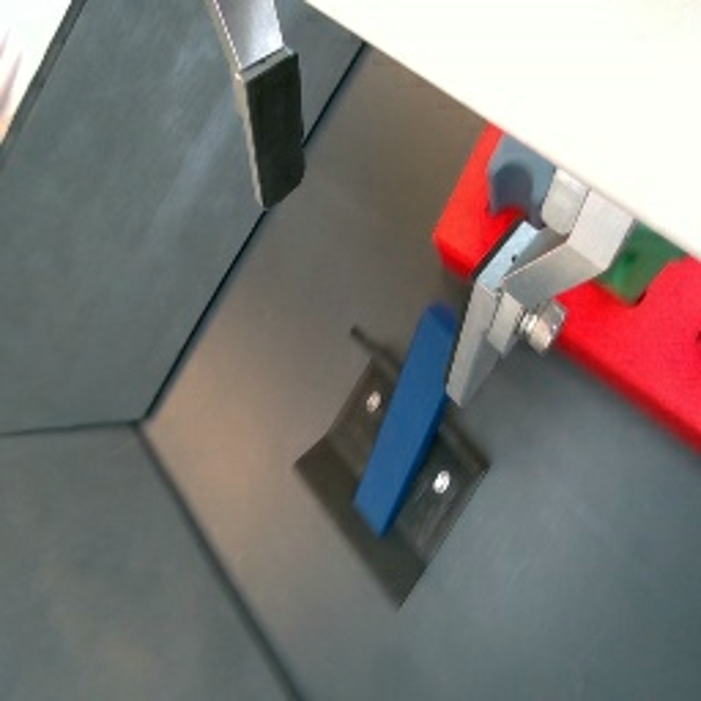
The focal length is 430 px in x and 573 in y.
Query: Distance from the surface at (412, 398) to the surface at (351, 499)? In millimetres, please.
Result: 107
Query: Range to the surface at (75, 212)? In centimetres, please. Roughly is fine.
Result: 41
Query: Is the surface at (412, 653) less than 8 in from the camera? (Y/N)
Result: N
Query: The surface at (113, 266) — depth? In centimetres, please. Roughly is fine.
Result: 43
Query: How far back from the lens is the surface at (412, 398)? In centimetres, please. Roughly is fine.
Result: 29
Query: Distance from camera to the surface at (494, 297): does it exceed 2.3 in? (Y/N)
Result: Y
